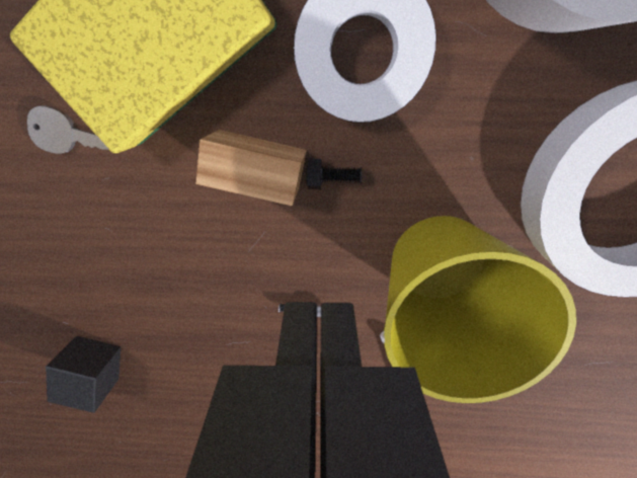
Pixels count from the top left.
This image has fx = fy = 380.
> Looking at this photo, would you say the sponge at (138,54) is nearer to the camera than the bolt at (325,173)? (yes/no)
yes
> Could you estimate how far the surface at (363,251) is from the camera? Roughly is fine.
approx. 24 centimeters
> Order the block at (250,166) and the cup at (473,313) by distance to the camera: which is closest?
the block
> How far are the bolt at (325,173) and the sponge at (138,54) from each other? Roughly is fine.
approx. 11 centimeters
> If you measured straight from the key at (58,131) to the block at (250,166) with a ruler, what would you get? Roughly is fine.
approx. 12 centimeters
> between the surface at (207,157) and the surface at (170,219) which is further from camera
the surface at (170,219)
